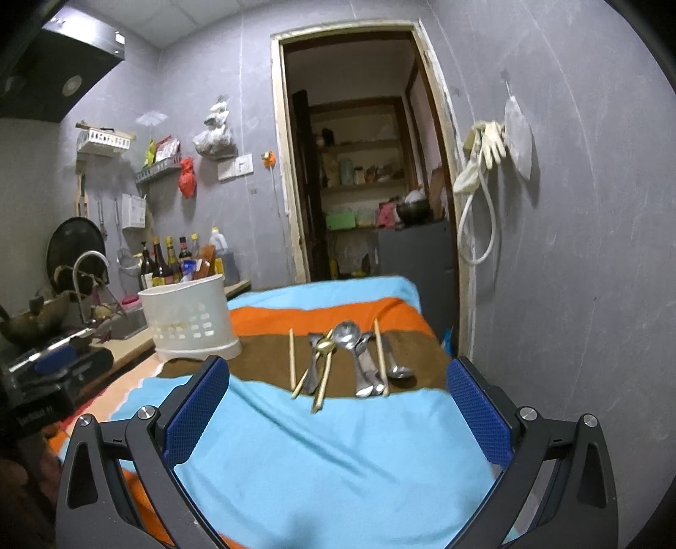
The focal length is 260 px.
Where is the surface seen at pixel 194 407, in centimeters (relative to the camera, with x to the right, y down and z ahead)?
(-5.0, 4.4, 7.5)

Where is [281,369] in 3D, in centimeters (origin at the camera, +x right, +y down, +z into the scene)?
(-7.1, 11.5, 32.5)

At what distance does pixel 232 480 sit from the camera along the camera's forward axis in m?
0.150

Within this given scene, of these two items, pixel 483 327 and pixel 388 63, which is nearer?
pixel 483 327

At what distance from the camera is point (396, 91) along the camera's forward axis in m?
1.860

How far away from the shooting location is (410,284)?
659 mm

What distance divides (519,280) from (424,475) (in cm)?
87.4

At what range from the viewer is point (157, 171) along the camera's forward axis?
36.22 inches

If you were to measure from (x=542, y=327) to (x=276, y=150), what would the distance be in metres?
1.205

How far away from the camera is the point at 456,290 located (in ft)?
3.735

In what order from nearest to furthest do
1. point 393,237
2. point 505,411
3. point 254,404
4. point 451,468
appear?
point 505,411 < point 451,468 < point 254,404 < point 393,237

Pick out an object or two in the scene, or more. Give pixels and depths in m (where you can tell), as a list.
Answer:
- white slotted utensil holder (190, 323): 0.358 m
- grey wall (570, 253)
- striped cloth (338, 455): 0.175 m

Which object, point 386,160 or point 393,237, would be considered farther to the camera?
point 386,160

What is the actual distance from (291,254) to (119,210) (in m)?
0.860

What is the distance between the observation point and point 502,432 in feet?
0.188

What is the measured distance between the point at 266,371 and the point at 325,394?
0.096m

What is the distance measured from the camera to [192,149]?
0.994 m

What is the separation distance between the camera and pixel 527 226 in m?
0.672
